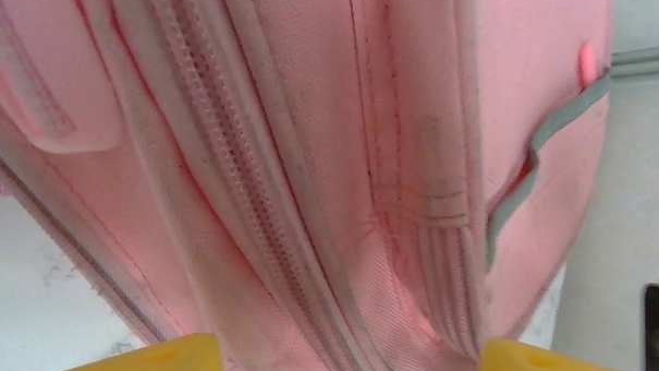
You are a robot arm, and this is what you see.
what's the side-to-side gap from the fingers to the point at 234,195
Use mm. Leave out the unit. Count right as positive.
-24
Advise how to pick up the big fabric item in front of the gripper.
Grip a sturdy strap or a thick fold of the fabric firmly, since the soft material can sag and shift as it is lifted.
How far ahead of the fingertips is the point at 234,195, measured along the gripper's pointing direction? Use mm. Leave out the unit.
10
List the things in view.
pink fabric bag, zipper, straps, yellow gripper tips, pale surface
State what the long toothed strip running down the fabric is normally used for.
opening and closing a compartment
